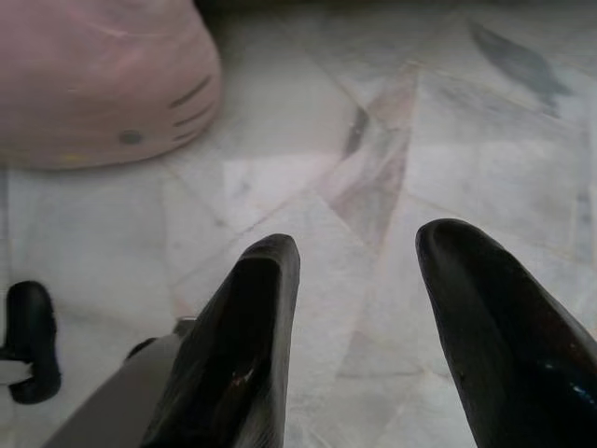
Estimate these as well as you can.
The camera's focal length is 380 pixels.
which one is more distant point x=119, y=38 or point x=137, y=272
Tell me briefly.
Point x=137, y=272, by depth.
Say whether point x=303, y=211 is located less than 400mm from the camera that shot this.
No.
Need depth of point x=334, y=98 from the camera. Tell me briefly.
678mm or so.
